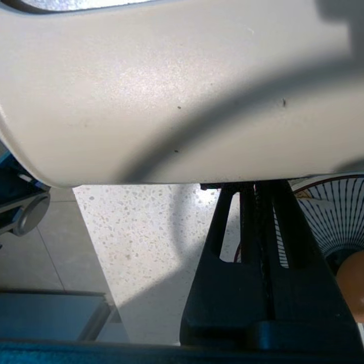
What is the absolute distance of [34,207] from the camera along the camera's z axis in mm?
847

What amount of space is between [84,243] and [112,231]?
1.38 meters

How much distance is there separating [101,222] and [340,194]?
0.679ft

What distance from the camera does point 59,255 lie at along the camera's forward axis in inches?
67.53

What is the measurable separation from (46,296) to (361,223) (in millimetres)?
1979

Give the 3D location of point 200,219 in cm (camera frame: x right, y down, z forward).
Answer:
(1.6, 3.1, 27.5)

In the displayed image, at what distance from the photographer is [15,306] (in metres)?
1.91

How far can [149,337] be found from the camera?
373 millimetres

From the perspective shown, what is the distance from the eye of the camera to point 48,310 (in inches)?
71.86

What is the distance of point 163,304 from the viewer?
0.34 metres

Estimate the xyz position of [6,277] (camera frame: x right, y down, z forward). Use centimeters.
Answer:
(-96.0, 52.6, 192.5)

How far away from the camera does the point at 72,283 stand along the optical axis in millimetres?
1781

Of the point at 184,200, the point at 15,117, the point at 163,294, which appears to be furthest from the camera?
the point at 163,294

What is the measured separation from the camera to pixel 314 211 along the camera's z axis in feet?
0.72

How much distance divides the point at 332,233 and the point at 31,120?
0.21 meters

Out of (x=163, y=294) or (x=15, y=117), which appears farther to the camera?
(x=163, y=294)

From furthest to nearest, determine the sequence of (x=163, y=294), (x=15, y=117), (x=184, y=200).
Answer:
(x=163, y=294), (x=184, y=200), (x=15, y=117)

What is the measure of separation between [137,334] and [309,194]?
0.27 metres

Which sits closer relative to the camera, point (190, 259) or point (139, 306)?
point (190, 259)

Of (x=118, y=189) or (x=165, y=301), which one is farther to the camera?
(x=165, y=301)

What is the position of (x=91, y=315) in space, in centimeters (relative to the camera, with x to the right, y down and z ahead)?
(-46.0, 68.8, 175.3)

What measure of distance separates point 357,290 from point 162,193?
16.2cm

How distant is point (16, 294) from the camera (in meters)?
1.95
